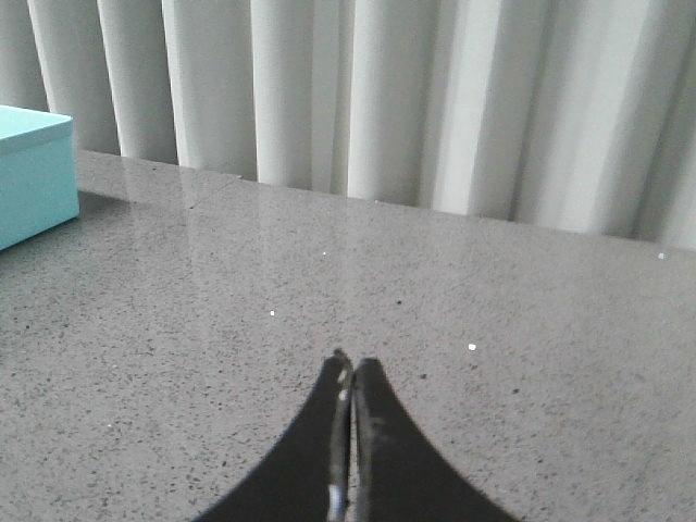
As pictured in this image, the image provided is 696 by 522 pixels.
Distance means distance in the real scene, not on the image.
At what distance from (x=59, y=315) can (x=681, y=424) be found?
0.432 m

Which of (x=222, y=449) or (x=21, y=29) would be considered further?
(x=21, y=29)

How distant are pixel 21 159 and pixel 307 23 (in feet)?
1.085

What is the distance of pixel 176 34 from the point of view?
640 mm

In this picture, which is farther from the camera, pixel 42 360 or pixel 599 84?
pixel 599 84

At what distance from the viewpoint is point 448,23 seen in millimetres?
565

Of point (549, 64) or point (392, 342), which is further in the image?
point (549, 64)

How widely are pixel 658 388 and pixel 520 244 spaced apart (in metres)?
0.221

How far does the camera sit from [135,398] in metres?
0.331

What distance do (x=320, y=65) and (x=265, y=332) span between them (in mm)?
369

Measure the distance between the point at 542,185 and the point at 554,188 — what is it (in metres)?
0.015

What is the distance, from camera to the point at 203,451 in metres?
0.297

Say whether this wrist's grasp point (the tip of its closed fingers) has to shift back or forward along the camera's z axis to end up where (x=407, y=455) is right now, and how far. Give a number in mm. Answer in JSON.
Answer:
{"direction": "back", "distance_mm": 40}

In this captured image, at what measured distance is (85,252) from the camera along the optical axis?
1.624 feet

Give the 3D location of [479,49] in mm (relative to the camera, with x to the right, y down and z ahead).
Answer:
(129, -203, 544)

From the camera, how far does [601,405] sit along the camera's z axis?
341mm

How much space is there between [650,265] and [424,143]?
275 mm

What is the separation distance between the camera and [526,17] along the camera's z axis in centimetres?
52.8

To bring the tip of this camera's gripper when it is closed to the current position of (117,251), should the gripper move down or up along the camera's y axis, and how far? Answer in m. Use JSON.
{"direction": "up", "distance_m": 0.029}

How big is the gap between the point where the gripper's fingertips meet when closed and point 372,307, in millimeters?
317

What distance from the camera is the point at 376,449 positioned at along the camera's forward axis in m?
0.078

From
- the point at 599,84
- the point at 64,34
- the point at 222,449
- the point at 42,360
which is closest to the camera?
the point at 222,449

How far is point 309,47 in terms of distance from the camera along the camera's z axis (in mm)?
627

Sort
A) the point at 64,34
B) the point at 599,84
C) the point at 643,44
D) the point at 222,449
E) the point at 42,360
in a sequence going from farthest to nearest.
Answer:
the point at 64,34
the point at 599,84
the point at 643,44
the point at 42,360
the point at 222,449

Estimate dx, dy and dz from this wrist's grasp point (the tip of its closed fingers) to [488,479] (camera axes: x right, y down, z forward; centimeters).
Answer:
(7.2, 9.1, 17.0)

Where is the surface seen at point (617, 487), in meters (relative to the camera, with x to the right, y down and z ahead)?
(0.141, 0.127, 0.286)

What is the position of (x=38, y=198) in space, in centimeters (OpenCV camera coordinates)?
(-29.5, -4.8, 50.5)
